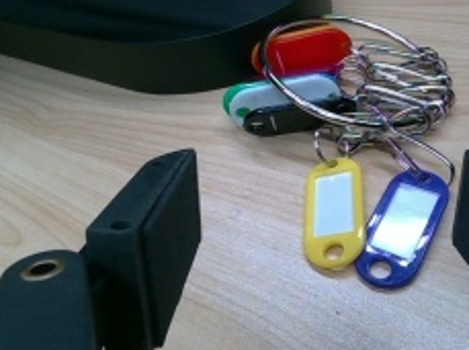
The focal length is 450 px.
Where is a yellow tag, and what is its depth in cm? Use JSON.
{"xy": [332, 236], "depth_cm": 14.9}
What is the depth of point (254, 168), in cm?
18.4
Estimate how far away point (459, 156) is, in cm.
17.4
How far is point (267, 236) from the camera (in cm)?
15.9
